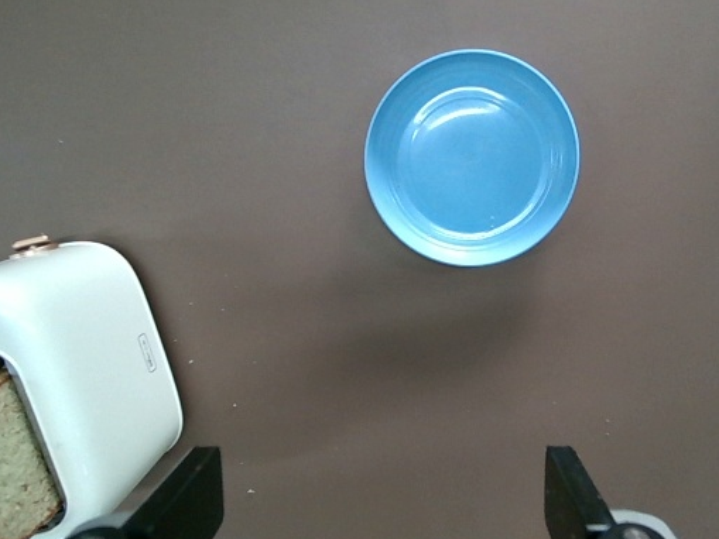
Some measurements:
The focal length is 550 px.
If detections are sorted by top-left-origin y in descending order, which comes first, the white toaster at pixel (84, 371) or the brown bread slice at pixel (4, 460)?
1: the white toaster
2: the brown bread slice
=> 2: the brown bread slice
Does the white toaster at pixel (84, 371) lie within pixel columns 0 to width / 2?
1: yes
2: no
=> 1: yes
